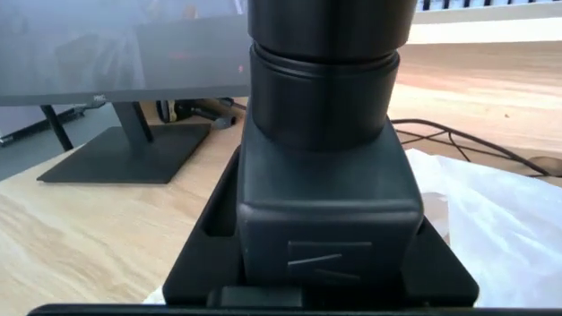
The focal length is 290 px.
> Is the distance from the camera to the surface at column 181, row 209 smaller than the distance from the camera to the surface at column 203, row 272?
nope
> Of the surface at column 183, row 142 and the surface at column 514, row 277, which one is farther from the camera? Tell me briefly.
The surface at column 183, row 142 is the farther one.
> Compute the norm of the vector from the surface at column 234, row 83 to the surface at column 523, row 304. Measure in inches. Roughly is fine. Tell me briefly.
Somewhere around 14 inches.
